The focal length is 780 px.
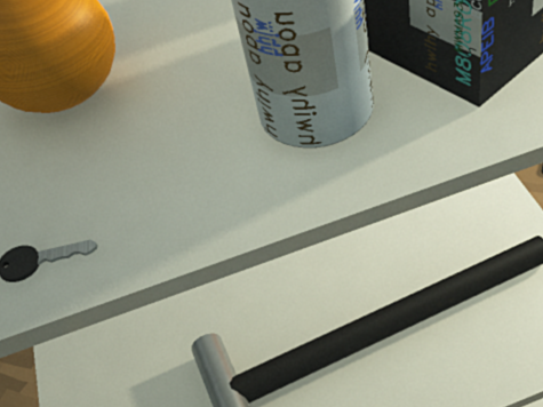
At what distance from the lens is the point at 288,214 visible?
400 mm

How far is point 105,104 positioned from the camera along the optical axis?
485 mm

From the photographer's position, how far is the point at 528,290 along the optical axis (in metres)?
0.674

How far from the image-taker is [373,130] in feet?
1.413

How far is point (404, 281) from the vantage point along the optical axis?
2.306ft

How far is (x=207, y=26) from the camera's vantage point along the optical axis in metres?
0.524
